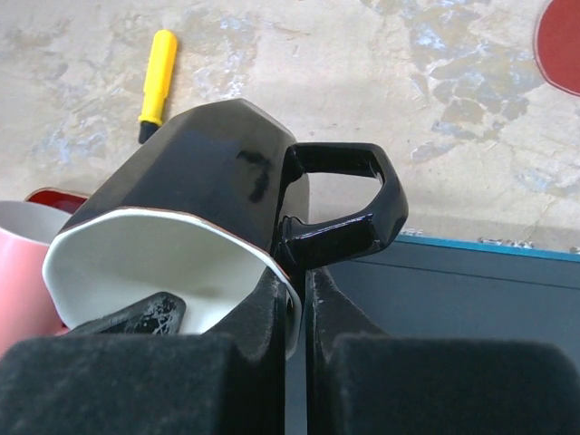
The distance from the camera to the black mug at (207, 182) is 11.9 cm.
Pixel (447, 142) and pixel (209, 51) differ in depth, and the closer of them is pixel (447, 142).
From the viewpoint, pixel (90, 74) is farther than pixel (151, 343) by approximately 32.9 cm.
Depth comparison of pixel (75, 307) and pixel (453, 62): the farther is pixel (453, 62).
